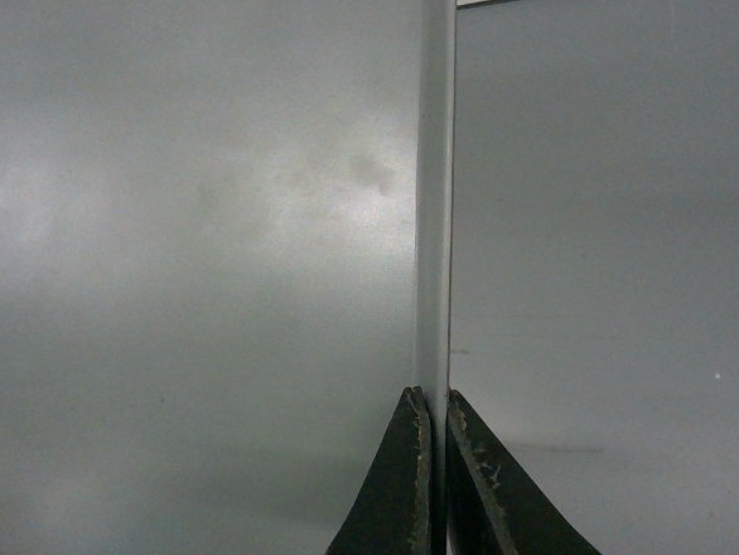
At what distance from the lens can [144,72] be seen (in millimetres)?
143

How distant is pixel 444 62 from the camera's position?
0.115 metres

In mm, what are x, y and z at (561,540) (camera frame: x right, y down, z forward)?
(24, 33, 61)

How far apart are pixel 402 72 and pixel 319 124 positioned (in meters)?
0.024

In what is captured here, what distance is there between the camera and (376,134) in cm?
12.1

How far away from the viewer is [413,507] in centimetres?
6.6

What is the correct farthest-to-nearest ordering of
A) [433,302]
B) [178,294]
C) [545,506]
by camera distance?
[178,294], [433,302], [545,506]

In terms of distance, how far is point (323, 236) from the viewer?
11.9 centimetres

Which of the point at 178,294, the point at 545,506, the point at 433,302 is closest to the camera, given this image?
the point at 545,506

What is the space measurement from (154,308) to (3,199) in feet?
0.207

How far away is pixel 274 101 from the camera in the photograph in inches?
5.09

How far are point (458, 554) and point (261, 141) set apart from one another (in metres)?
0.101

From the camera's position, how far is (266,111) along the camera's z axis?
129 millimetres

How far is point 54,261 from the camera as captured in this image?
13.7cm

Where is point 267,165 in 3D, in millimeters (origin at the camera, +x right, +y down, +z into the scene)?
(-25, -28, 126)

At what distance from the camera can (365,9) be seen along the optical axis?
0.128m

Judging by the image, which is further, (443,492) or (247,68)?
(247,68)

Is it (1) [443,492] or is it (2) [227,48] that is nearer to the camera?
(1) [443,492]

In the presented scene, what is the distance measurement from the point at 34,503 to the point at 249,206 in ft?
0.316

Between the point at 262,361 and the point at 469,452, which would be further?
the point at 262,361

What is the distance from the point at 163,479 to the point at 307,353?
0.153 ft

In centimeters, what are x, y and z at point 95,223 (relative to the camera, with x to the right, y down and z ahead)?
(-7.3, -1.4, 13.6)

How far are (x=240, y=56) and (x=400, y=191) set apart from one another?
59 millimetres
